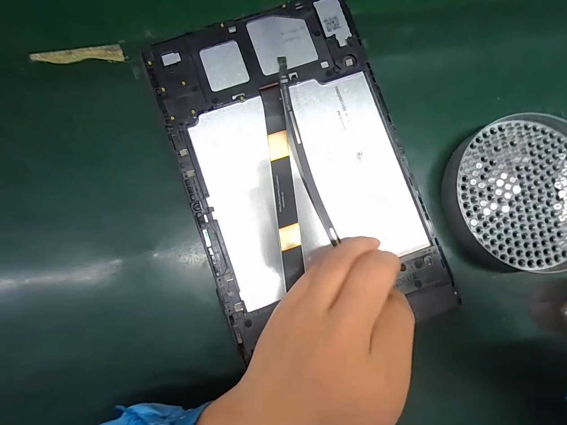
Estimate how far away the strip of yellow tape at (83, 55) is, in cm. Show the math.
Opposite edges: (28, 56), (123, 53)
Actual span ≈ 7.4 cm
Span in pixels = √((123 − 28)² + (56 − 53)²) = 95 px
Focal length ≈ 290 px
Distance from the camera = focal length × actual span / span in pixels = 290 × 7.4 / 95 = 22.6 cm
